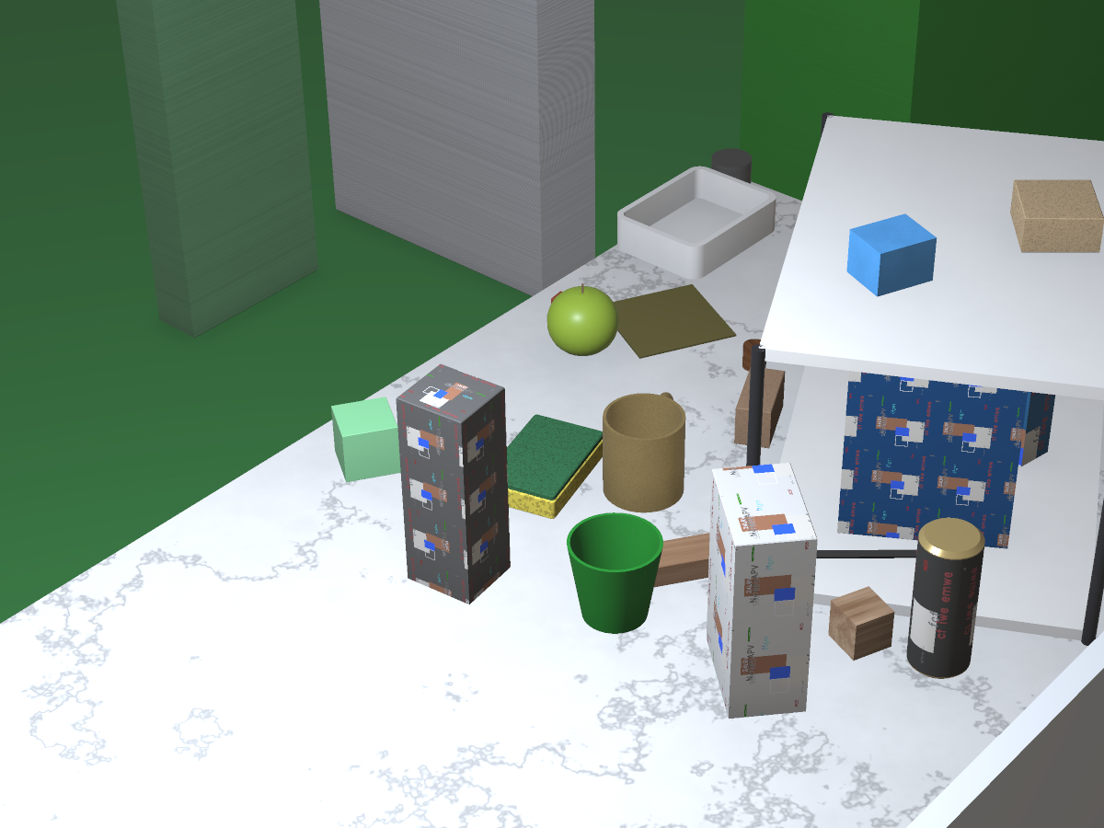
| depth reading for the block at 861,623 (feet) | 6.1 |
| the cup at 615,569 camera range (feet) | 6.3 |
| camera depth of the spot at 686,555 (feet) | 6.4 |
